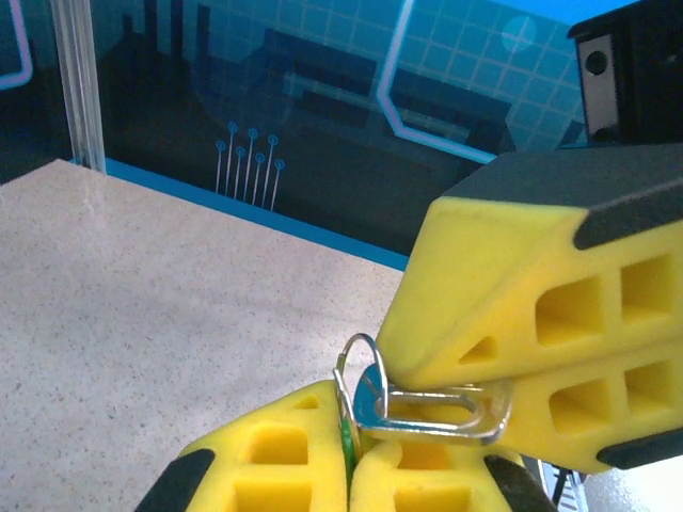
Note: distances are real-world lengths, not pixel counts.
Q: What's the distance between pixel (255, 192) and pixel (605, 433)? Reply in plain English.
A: The distance is about 74.0 centimeters.
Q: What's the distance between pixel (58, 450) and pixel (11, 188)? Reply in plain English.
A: The distance is about 47.0 centimeters.
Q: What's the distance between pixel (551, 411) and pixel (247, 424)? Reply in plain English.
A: The distance is about 5.5 centimeters.
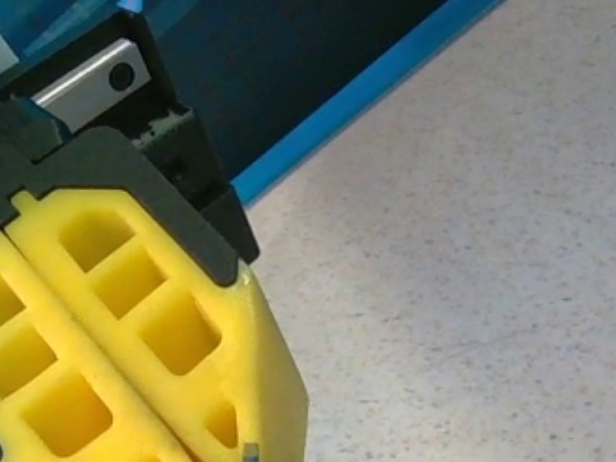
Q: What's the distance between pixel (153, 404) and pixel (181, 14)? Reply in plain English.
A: The distance is about 64.6 centimeters.
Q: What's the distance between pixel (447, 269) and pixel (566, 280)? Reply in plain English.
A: The distance is about 9.0 centimeters.
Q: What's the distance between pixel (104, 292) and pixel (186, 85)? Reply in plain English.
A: The distance is about 65.2 centimeters.
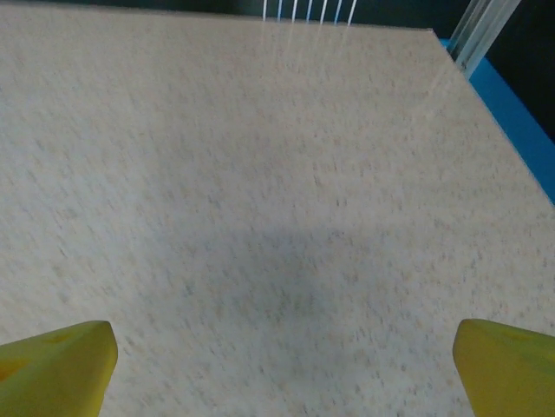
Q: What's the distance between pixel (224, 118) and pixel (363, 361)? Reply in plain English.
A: The distance is about 22.6 centimeters.
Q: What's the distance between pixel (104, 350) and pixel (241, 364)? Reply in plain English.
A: The distance is about 11.6 centimeters.
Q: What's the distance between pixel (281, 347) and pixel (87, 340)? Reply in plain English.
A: The distance is about 13.6 centimeters.
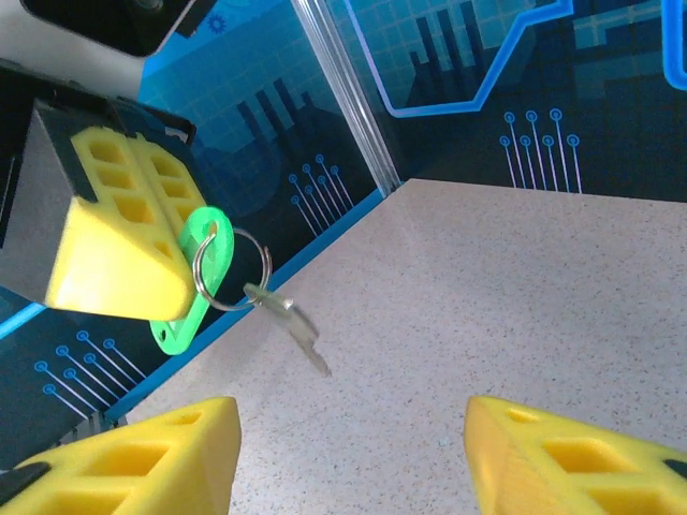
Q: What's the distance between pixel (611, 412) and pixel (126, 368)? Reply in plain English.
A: The distance is about 73.1 centimeters.
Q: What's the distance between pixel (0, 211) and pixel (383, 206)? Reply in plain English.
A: The distance is about 75.8 centimeters.
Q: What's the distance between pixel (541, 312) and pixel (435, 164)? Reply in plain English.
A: The distance is about 43.0 centimeters.
